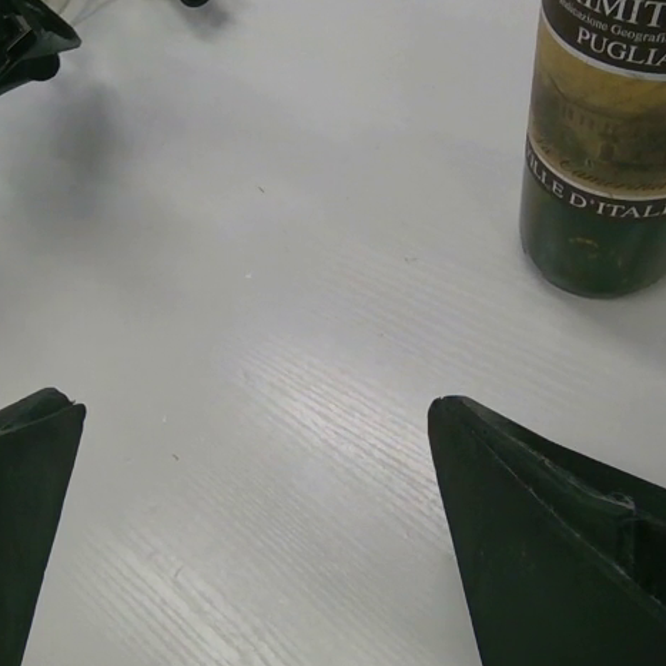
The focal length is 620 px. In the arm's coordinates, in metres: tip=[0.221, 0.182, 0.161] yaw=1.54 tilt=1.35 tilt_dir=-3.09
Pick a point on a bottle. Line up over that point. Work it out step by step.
Bottle: at (663, 63)
Going straight down, the gripper lands at: (361, 516)
Error right in the picture ≈ 0.113 m
Error up in the picture ≈ 0.090 m
Picture right, in the arm's axes = (cos(yaw), sin(yaw)) = (cos(1.54), sin(1.54)) = (0.031, 1.000)
Picture up, in the arm's axes = (-sin(yaw), cos(yaw)) = (-1.000, 0.031)
Move = error right · picture right + error up · picture up = 0.113 · (0.031, 1.000) + 0.090 · (-1.000, 0.031) = (-0.086, 0.116) m
Goal = tip + move = (0.221, 0.182) + (-0.086, 0.116) = (0.135, 0.298) m
Length of the move = √((-0.086)² + 0.116²) = 0.144 m
Lined up to begin with (within 0.02 m)? 0.144 ≥ 0.02, so no
